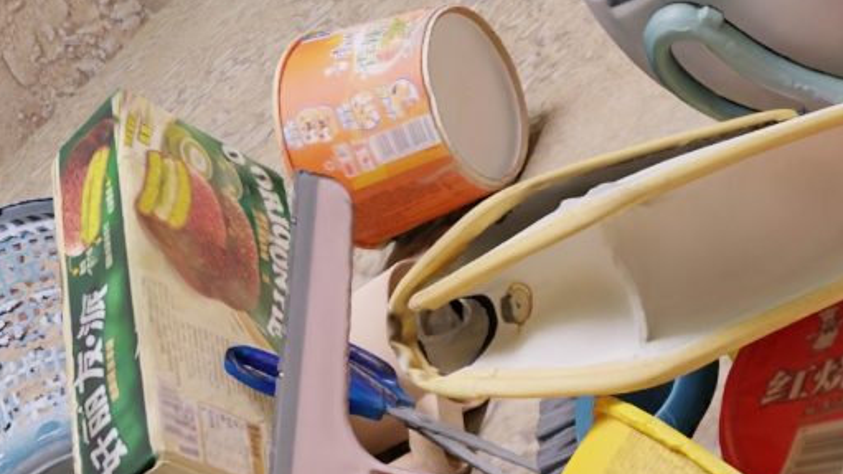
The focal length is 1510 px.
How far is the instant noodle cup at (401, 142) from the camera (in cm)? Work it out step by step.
Opposite edges: (283, 153), (525, 98)
Real size ≈ 16.2 cm
Size in the image = sqrt((525 - 283)^2 + (153 - 98)^2) = 248 px
Distance from the camera = focal length * real size / size in the image = 1510 * 16.2 / 248 = 98.6 cm
